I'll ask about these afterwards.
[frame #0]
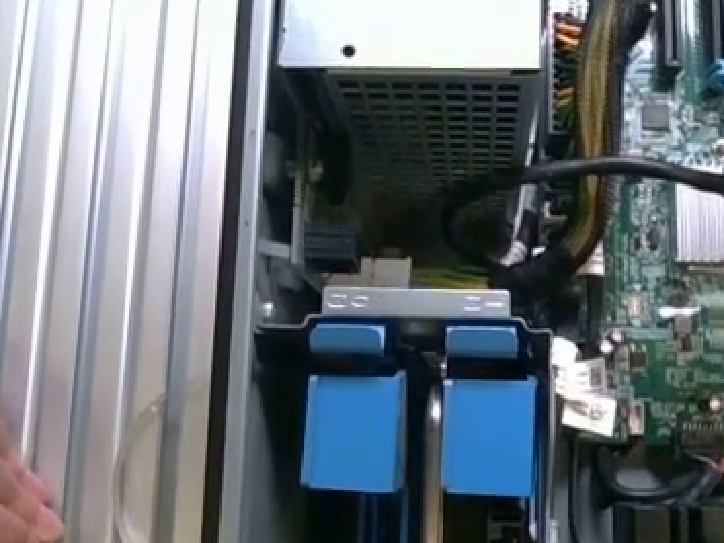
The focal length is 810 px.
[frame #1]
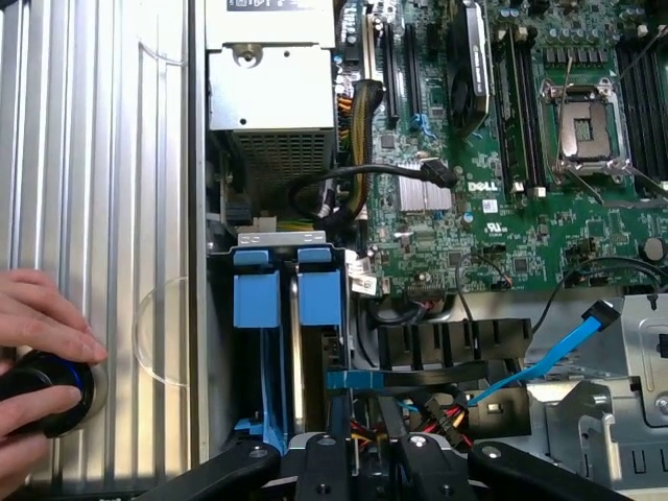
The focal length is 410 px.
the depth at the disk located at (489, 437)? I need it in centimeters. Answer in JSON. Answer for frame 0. {"answer_cm": 18.2}
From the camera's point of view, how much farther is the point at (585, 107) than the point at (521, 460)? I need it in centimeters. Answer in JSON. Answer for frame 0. {"answer_cm": 7.6}
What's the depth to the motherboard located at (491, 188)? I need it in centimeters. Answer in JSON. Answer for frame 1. {"answer_cm": 36.5}
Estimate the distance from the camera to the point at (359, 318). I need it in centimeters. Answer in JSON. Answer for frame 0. {"answer_cm": 19.1}
